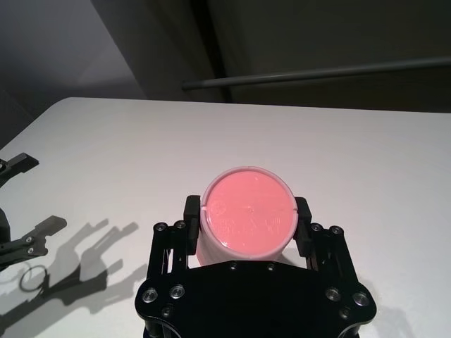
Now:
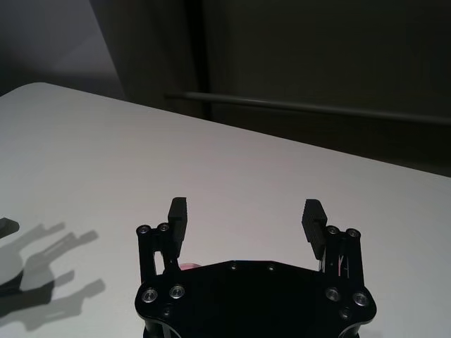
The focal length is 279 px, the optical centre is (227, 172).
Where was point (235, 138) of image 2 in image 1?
[253, 116]
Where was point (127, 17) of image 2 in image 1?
[134, 18]
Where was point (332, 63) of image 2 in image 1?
[348, 20]
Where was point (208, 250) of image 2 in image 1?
hidden
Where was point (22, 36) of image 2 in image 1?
[46, 58]
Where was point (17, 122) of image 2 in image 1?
[54, 136]
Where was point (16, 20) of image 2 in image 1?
[39, 44]
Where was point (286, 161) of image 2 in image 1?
[307, 129]
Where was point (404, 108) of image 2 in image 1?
[437, 53]
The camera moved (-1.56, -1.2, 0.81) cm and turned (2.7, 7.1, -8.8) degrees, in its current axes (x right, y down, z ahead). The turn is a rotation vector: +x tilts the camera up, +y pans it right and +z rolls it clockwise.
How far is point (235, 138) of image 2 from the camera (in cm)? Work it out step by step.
Same point in image 1: (253, 116)
Lens distortion: small
Corrected for the turn = (253, 116) rotated by (-2.7, -7.1, 8.8) degrees = (226, 132)
Shift in x = 226 - 235 = -9 px, too small to triangulate
Estimated depth ≈ 46.6 cm
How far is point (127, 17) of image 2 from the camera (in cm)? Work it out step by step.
Same point in image 1: (134, 18)
Lens distortion: small
Corrected for the turn = (134, 18) rotated by (-2.7, -7.1, 8.8) degrees = (122, 13)
Shift in x = 122 - 127 = -5 px, too small to triangulate
Estimated depth ≈ 61.7 cm
